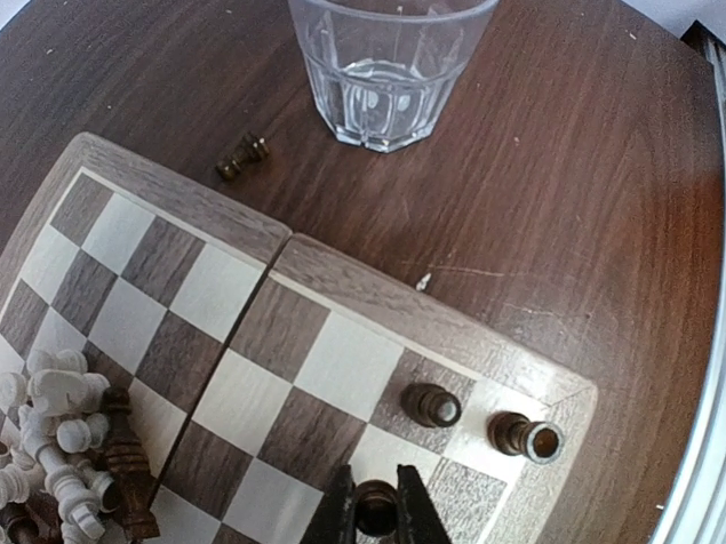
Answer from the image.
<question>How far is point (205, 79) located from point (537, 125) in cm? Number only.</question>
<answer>20.1</answer>
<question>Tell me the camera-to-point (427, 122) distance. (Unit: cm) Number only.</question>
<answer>17.5</answer>
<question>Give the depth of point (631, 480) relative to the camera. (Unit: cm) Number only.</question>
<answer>14.4</answer>
